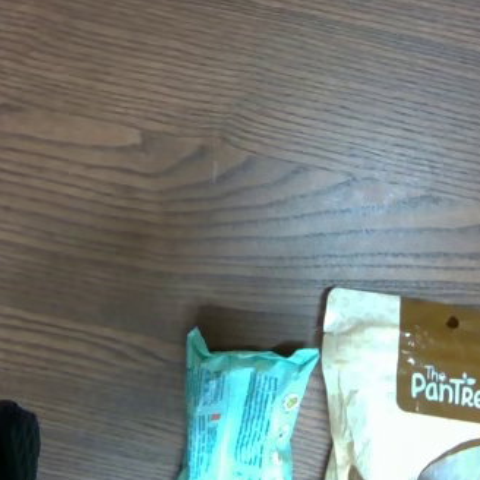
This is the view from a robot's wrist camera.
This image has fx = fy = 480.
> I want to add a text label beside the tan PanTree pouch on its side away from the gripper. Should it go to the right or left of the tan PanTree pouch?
right
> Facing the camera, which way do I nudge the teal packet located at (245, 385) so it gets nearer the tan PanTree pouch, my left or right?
left
